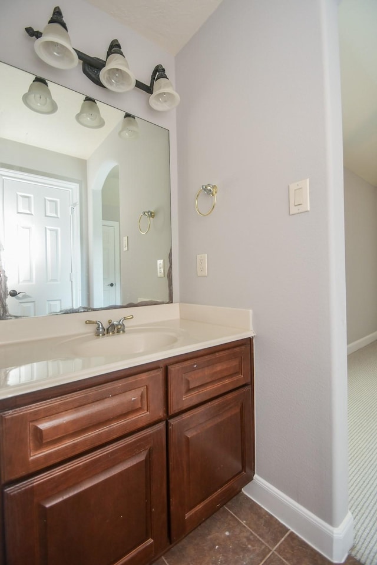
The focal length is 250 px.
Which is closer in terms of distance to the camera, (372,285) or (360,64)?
(360,64)

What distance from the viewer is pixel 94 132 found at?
4.28 ft

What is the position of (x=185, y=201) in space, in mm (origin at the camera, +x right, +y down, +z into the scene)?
(-16, -503, 1558)

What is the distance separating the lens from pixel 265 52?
110 cm

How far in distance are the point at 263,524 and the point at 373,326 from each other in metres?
3.78

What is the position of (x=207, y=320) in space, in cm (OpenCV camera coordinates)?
(10, 21, 140)

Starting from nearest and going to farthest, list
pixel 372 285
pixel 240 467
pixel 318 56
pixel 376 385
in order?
pixel 318 56 → pixel 240 467 → pixel 376 385 → pixel 372 285

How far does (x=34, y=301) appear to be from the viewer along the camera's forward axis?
44.1 inches

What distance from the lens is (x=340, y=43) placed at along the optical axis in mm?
1441

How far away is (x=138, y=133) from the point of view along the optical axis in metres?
1.46

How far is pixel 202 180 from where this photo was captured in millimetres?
1429

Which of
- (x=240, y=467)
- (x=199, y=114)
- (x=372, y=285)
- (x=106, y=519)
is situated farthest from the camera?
(x=372, y=285)

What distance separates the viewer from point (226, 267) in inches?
51.1

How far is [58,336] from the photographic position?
1155 millimetres

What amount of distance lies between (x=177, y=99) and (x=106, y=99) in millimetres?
372

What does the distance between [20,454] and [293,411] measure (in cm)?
94

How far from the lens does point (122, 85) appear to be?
1256mm

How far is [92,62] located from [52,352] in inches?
52.9

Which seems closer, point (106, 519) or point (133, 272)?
point (106, 519)

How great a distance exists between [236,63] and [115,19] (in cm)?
72

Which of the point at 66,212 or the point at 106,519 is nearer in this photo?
the point at 106,519

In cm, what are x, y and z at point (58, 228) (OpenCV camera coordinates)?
(-62, -26, 120)

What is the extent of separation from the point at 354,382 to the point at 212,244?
2.14 meters
